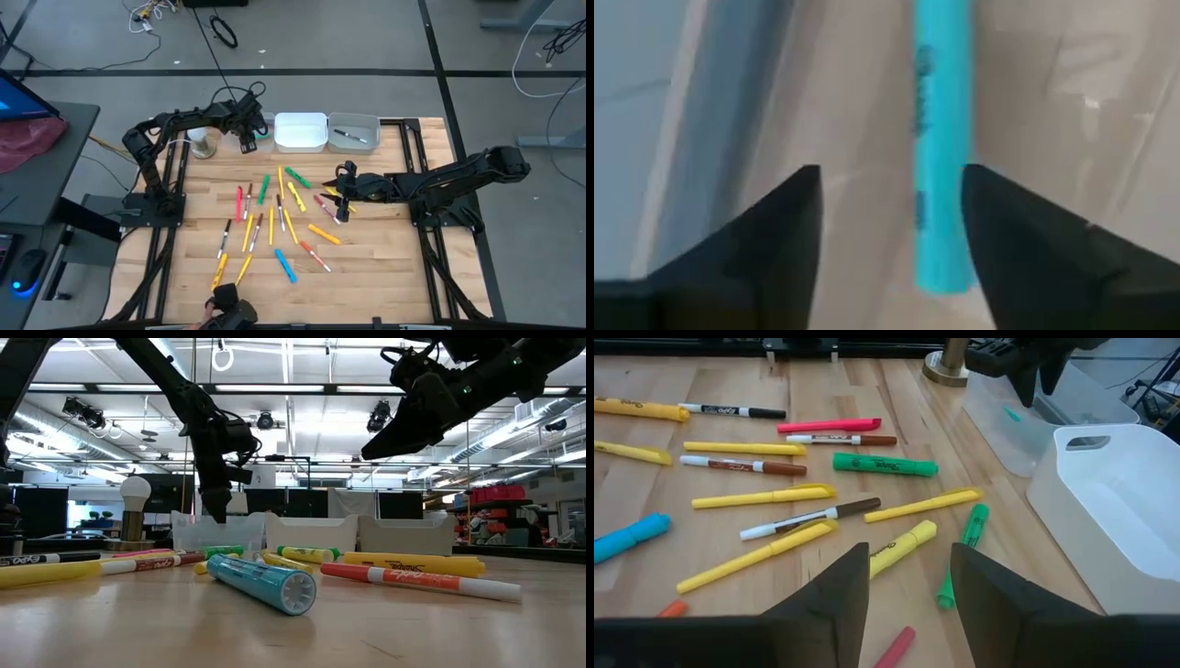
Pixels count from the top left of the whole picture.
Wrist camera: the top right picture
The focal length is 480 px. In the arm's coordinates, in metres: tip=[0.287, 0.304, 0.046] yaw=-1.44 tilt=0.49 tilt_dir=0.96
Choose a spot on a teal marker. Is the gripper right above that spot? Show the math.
Teal marker: at (938, 89)
Going straight down, the gripper lands at: (912, 179)
Gap right in the image ≈ 0.006 m
Gap up in the image ≈ 0.022 m
Image right, in the arm's axes = (cos(yaw), sin(yaw)) = (cos(-1.44), sin(-1.44)) = (0.130, -0.991)
Image up, in the arm's axes = (-sin(yaw), cos(yaw)) = (0.991, 0.130)
Move = gap right × image right + gap up × image up = 0.006 × (0.130, -0.991) + 0.022 × (0.991, 0.130) = (0.023, -0.003) m
Goal = tip + move = (0.287, 0.304) + (0.023, -0.003) = (0.310, 0.301) m
Length of the move = √(0.023² + (-0.003)²) = 0.023 m
Lined up (within 0.02 m)? 0.023 ≥ 0.02, so no
